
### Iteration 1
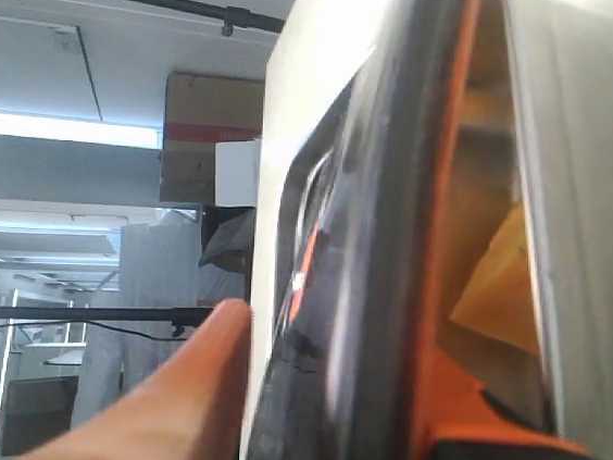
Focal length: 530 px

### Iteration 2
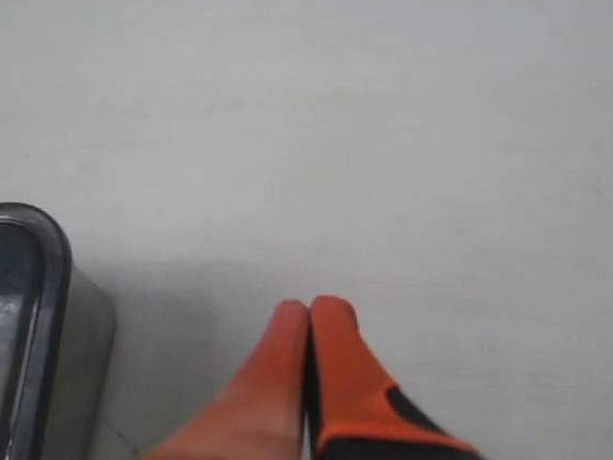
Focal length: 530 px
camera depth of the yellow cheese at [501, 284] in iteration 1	136 mm.
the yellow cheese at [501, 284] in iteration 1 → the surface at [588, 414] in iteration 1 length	50 mm.
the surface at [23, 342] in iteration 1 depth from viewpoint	3175 mm.
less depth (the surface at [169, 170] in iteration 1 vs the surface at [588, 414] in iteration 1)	The surface at [588, 414] in iteration 1.
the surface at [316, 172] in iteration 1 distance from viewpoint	284 mm.
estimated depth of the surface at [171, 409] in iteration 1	76 mm.
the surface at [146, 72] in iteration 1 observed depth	1665 mm.
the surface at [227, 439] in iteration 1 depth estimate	102 mm.
